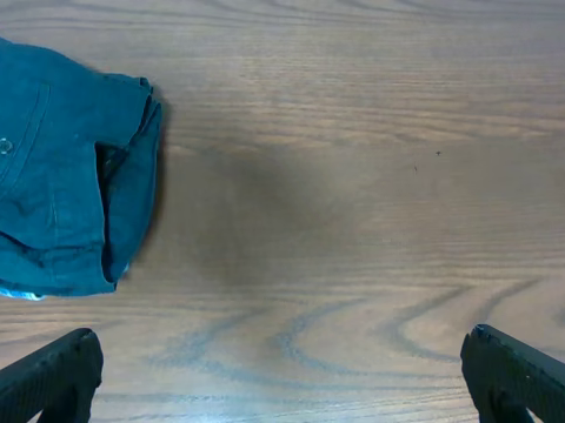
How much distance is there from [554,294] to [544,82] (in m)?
0.290

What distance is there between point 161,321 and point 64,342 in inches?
12.45

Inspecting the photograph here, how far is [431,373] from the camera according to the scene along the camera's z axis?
0.378m

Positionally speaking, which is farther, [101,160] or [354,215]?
[354,215]

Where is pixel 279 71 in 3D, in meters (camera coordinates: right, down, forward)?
(-0.004, -0.181, 0.492)

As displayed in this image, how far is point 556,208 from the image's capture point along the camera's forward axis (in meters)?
0.450

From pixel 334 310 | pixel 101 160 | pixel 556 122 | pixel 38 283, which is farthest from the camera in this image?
pixel 556 122

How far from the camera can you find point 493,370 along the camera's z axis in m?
0.081

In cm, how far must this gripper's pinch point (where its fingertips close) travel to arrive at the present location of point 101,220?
28.7

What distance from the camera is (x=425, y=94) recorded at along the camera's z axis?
494 mm

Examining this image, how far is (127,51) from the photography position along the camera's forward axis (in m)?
0.487

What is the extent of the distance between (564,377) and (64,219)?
1.161ft

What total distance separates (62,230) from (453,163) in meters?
0.425

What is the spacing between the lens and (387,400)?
1.202ft

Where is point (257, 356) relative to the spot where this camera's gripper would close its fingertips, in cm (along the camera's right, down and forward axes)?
(-2.4, 10.8, 27.7)

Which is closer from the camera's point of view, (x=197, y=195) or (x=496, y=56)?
(x=197, y=195)

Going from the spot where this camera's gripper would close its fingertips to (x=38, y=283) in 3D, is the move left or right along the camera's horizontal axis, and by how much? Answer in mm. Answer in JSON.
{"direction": "left", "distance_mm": 198}

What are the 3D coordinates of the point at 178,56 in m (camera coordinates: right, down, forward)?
(-0.134, -0.198, 0.489)

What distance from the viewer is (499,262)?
1.384ft

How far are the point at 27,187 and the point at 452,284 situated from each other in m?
0.433

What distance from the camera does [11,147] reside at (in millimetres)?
359

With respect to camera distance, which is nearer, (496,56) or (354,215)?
(354,215)

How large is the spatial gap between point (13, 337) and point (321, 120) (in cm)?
39.9

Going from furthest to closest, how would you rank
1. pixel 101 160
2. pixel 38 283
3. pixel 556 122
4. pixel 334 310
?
pixel 556 122
pixel 334 310
pixel 101 160
pixel 38 283

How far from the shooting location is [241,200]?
0.427 m

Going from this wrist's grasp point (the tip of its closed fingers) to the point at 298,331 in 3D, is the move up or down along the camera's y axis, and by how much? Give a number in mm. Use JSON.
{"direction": "down", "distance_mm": 87}

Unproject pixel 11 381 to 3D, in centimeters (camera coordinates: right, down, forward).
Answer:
(-4.6, 2.9, 6.5)
